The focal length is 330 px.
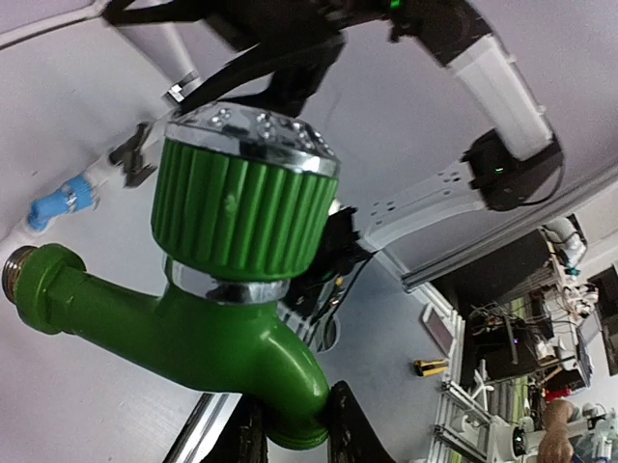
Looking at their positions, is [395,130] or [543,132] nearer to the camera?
[543,132]

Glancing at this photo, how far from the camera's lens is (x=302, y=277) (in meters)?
0.573

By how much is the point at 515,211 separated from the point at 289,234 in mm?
676

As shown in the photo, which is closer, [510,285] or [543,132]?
[543,132]

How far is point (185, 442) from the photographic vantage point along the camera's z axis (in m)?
0.342

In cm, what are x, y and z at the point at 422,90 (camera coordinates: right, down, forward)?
(21.5, -24.1, 52.3)

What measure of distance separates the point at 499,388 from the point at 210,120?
3434 mm

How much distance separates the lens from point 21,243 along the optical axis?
1.064ft

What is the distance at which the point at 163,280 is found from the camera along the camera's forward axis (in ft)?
1.458

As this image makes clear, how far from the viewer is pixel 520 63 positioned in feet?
1.377

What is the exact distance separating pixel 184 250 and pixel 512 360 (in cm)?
161.8

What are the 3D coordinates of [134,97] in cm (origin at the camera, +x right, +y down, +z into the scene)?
(-32.5, -25.0, 55.4)

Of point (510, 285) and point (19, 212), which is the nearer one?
point (19, 212)

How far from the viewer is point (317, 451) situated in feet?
1.452

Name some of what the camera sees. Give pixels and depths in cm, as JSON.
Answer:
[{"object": "green faucet", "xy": [233, 290], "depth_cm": 7.2}]

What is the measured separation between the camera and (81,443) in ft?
0.883

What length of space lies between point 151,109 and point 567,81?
768 millimetres

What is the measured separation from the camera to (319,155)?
71 mm
